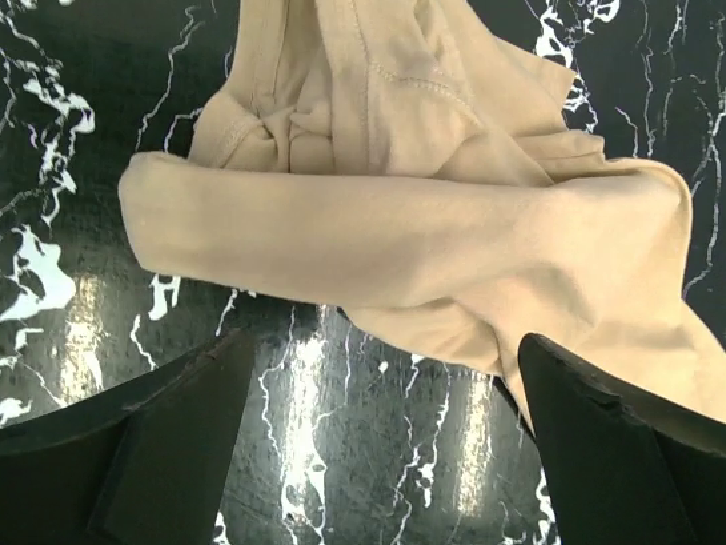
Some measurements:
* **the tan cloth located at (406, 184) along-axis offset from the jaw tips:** 3.1 inches
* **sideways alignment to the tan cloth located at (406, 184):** Right: 0.3 inches
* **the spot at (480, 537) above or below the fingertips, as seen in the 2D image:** Below
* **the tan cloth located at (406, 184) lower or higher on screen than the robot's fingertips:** Higher
